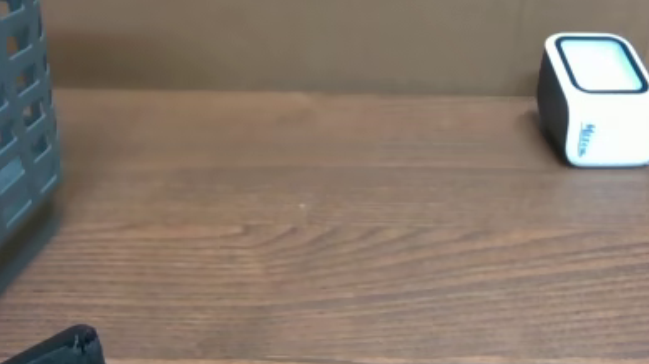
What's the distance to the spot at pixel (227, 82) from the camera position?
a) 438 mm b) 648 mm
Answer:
b
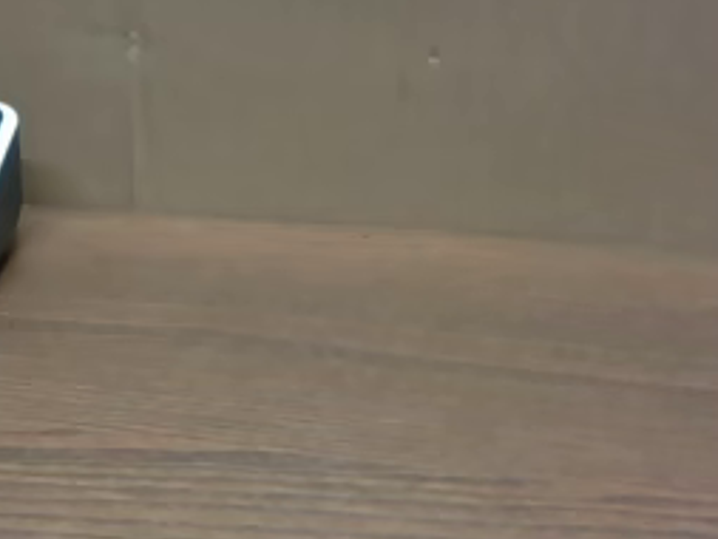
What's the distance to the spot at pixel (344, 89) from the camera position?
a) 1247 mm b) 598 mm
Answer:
b
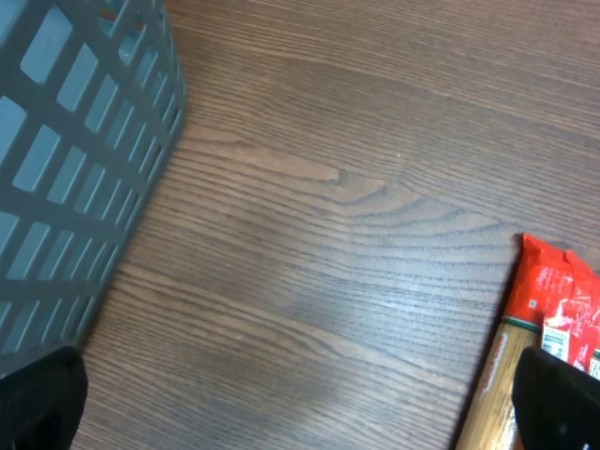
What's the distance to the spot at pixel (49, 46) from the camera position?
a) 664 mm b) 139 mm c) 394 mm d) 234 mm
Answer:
b
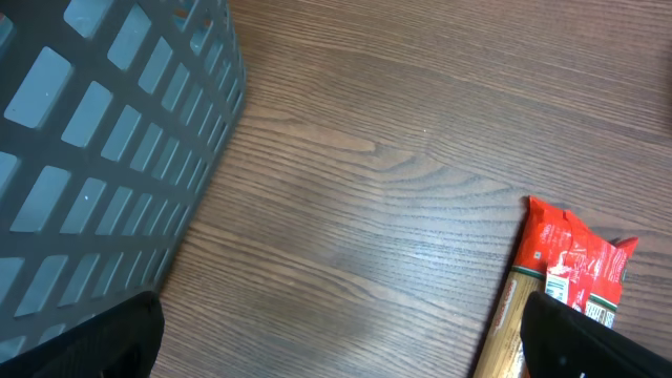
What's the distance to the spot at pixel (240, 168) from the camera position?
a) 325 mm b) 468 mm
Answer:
a
